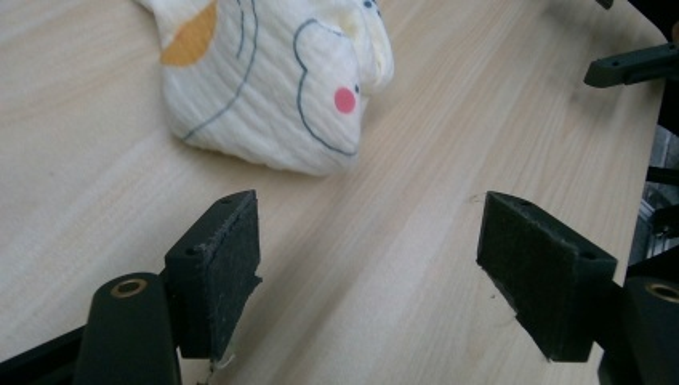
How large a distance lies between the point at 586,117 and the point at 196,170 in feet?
0.826

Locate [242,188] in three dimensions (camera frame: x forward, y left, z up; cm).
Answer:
(14.1, 3.9, 0.2)

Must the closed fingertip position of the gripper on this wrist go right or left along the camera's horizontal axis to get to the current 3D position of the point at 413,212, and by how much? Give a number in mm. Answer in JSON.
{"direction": "right", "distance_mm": 25}

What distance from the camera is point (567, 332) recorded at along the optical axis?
7.1 cm

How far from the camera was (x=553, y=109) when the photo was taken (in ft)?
0.747

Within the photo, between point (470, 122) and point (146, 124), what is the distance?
162 mm

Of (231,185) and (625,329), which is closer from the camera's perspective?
(625,329)

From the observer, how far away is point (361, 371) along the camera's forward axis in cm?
13.3

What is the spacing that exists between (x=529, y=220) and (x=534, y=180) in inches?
5.35

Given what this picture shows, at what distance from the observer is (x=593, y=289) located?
0.223ft

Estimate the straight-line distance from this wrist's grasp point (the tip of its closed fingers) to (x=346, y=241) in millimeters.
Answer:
37

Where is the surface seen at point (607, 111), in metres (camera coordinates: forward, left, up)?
(0.249, -0.193, 0.059)

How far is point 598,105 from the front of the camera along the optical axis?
248 millimetres

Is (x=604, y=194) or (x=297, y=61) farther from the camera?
(x=604, y=194)

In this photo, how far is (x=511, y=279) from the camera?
88 millimetres

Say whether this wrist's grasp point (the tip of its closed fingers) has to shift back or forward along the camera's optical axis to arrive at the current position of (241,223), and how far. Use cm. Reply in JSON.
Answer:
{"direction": "back", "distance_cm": 2.9}

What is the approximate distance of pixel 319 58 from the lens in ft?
0.377

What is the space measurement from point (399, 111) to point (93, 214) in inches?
5.58

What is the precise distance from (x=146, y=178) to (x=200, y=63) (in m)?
0.047

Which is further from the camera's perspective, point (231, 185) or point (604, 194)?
point (604, 194)

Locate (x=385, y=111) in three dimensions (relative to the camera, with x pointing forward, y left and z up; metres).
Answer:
(0.179, -0.023, 0.042)

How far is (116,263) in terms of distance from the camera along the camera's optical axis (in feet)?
0.387

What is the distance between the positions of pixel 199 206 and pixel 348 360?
0.082 metres

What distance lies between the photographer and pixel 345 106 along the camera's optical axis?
121mm

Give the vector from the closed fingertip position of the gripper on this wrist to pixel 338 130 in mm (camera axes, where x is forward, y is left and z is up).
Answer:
(9, 10, 29)

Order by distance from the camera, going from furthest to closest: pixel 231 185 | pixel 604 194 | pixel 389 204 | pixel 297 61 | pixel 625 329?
pixel 604 194 → pixel 389 204 → pixel 231 185 → pixel 297 61 → pixel 625 329

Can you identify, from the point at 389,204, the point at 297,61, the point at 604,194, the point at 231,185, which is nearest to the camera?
the point at 297,61
